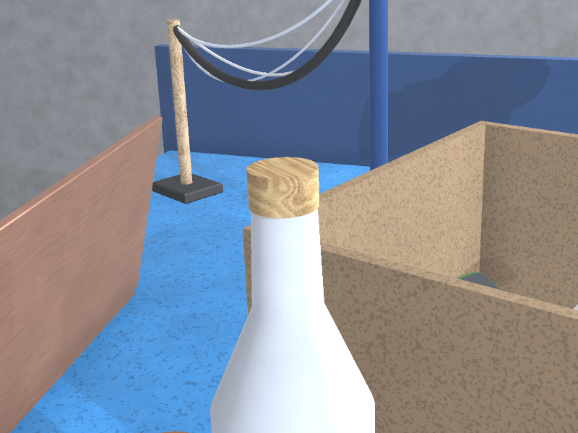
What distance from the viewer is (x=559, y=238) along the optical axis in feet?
2.365

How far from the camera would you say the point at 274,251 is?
367mm

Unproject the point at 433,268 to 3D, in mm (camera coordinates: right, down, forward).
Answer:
(117, 42, 711)

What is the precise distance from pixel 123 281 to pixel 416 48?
2530 millimetres

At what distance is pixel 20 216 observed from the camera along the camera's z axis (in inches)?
24.95

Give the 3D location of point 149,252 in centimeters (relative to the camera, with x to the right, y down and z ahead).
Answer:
(-17.0, 4.4, 108.3)

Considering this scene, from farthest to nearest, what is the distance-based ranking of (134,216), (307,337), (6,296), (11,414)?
(134,216), (11,414), (6,296), (307,337)

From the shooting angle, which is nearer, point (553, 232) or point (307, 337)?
point (307, 337)

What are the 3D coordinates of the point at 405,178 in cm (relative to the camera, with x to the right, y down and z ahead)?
(8.6, -2.8, 64.9)

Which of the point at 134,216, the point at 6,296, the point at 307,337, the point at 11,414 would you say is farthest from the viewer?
the point at 134,216

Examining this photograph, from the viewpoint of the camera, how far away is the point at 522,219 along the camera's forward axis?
29.02 inches

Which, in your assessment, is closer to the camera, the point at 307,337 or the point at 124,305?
the point at 307,337

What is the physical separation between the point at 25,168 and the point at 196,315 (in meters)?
2.560

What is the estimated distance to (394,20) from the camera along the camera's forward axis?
10.575 ft

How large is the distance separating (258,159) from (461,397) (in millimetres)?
1001

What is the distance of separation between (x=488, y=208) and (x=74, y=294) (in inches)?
14.55

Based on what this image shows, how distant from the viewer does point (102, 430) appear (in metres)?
0.727

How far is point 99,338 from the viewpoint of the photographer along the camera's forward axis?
0.879 metres

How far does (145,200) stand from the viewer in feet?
3.001

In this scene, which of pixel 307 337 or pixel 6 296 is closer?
pixel 307 337

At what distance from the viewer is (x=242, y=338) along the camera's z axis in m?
0.391

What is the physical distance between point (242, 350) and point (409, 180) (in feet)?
0.985

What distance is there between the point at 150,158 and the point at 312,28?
241.1 cm
